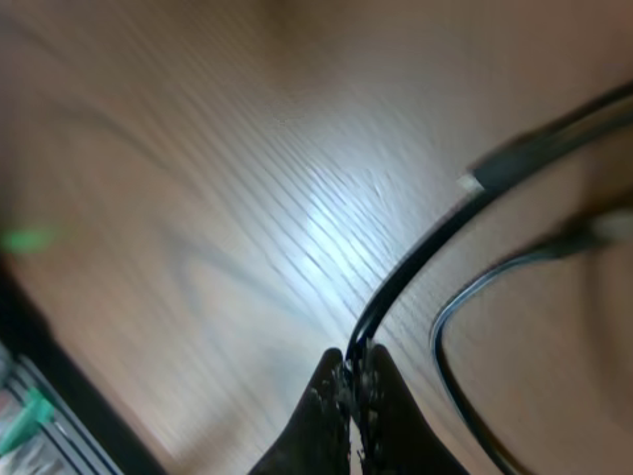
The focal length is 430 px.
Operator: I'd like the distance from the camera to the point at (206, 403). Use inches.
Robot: around 11.1 in
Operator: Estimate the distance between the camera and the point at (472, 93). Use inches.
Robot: around 6.3 in
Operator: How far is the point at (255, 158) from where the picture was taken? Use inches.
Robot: around 8.4 in
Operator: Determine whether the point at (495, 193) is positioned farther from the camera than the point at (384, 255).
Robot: no
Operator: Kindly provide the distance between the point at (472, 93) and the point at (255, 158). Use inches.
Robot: around 4.2 in
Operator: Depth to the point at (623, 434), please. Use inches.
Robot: around 6.6 in
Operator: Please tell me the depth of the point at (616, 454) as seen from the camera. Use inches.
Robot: around 6.7 in
